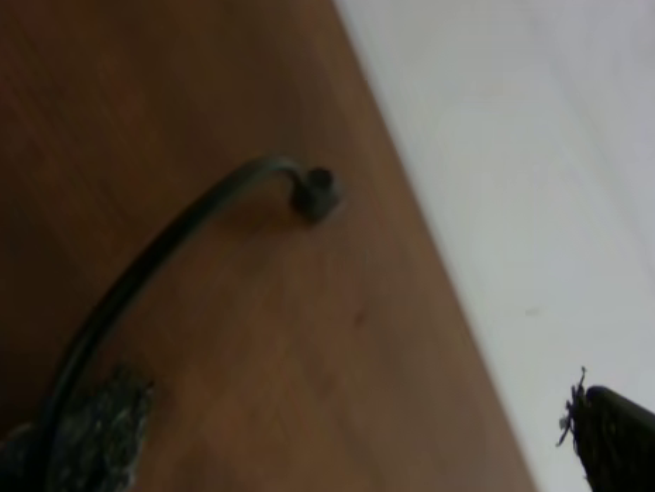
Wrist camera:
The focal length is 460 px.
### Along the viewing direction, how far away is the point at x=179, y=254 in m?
0.12 metres.

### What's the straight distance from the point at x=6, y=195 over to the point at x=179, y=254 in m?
0.04 metres.

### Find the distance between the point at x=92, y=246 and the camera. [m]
0.11 metres.

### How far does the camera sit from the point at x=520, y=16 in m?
0.16 metres.

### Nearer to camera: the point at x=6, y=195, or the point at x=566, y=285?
The point at x=6, y=195.

